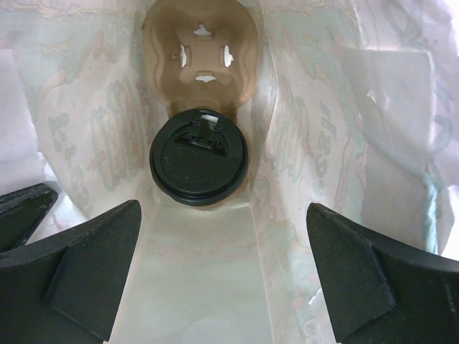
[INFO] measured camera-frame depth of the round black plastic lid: 24.4 centimeters
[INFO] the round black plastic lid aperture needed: 8.5 centimeters
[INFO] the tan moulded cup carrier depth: 29.2 centimeters
